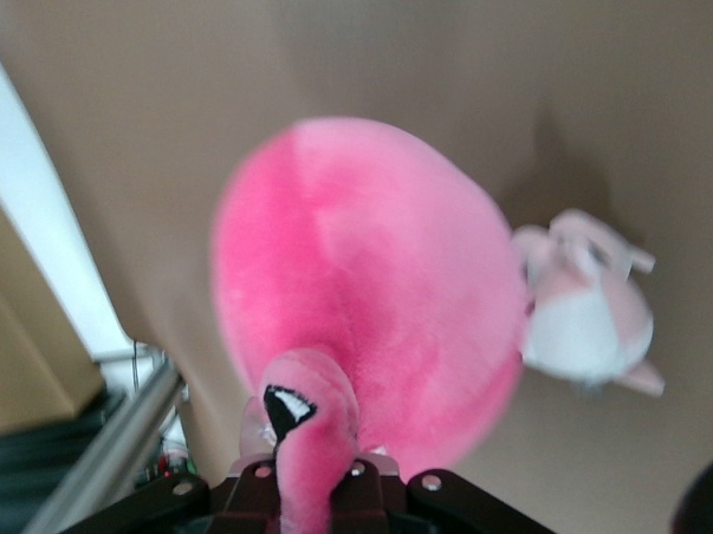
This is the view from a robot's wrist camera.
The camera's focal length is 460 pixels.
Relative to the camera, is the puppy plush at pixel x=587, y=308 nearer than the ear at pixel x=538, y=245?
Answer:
yes
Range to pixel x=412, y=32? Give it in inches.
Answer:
16.6 inches
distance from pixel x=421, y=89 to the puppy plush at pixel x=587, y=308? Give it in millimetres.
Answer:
250 millimetres
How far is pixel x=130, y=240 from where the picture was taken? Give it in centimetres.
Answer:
52.1 centimetres
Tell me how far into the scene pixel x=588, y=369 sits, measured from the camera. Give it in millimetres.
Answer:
372 millimetres
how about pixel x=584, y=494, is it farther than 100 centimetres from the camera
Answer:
no
